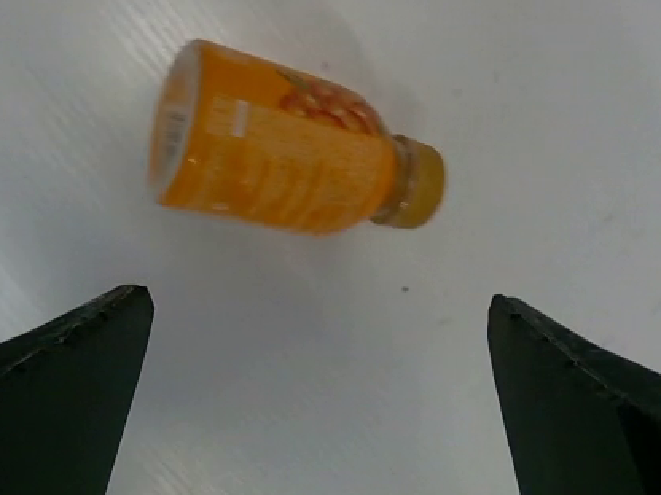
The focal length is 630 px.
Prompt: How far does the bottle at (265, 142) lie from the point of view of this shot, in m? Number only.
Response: 0.215

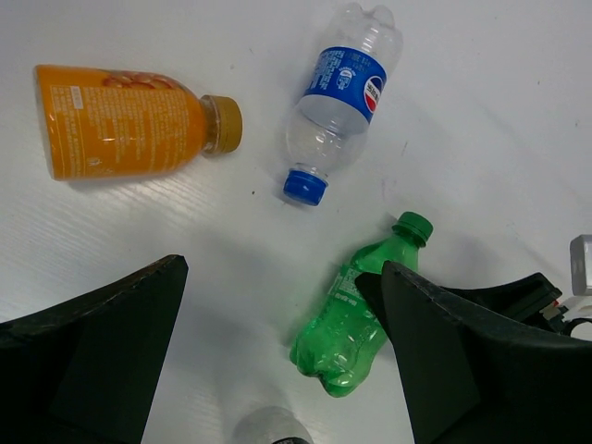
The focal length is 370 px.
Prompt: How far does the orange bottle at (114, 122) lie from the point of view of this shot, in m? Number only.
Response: 0.193

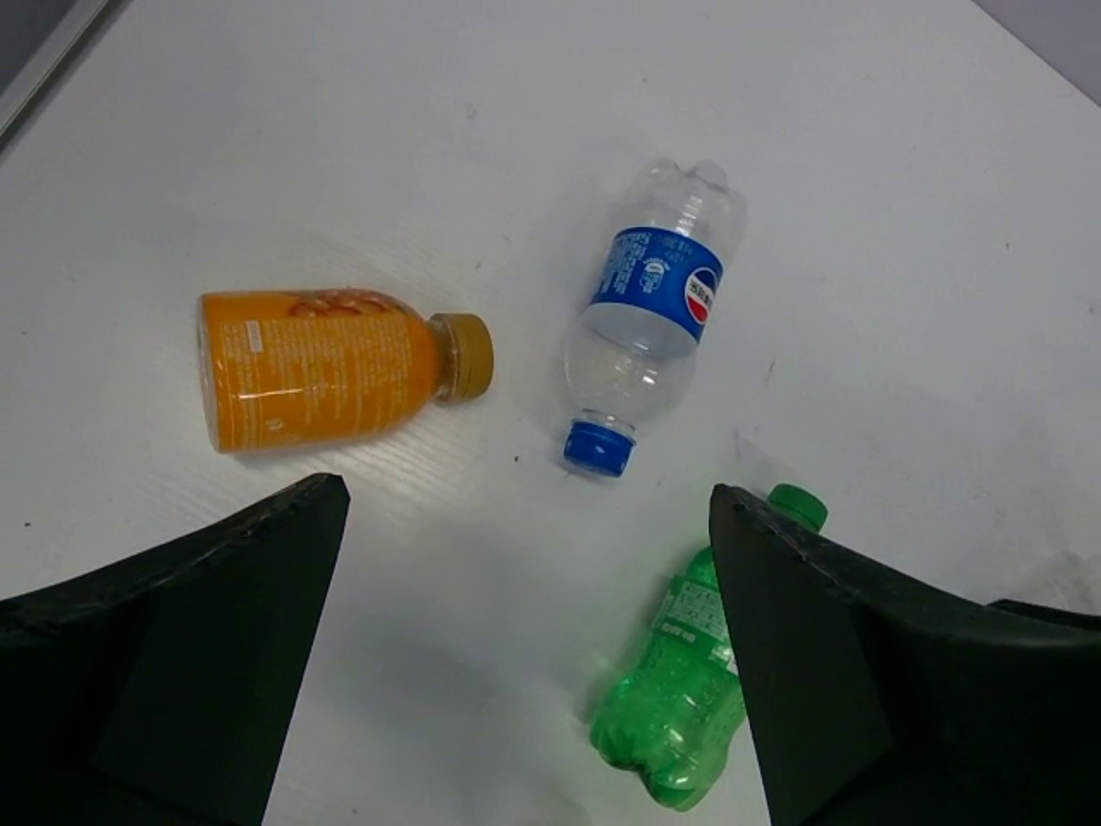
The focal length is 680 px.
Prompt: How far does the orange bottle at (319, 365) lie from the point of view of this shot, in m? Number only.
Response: 0.251

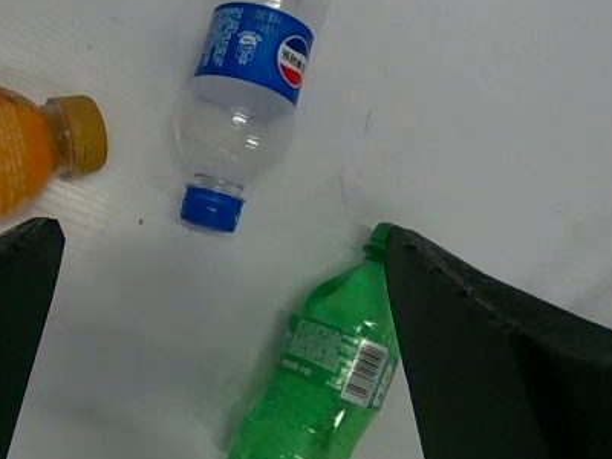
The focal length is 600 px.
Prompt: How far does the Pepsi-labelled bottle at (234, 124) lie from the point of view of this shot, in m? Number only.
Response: 0.303

